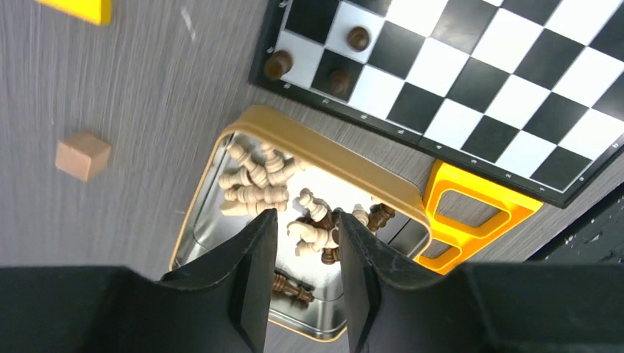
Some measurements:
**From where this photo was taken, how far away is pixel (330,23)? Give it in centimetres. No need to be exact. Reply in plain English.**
The distance between the lens and pixel (330,23) is 22 cm.

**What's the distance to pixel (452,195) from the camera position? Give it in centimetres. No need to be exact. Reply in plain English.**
The camera sees pixel (452,195) at a depth of 29 cm.

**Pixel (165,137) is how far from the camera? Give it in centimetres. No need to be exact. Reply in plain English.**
Seen from the camera, pixel (165,137) lies at a depth of 30 cm.

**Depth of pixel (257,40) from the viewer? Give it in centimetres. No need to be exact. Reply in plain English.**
Pixel (257,40) is at a depth of 24 cm.

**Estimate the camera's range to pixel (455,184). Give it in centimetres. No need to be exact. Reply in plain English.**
The camera sees pixel (455,184) at a depth of 27 cm.

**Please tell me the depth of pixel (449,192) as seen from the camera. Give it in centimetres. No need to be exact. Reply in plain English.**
The estimated depth of pixel (449,192) from the camera is 29 cm.

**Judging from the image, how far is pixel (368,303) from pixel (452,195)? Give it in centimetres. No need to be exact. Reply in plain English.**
Going straight from pixel (368,303) to pixel (452,195) covers 25 cm.

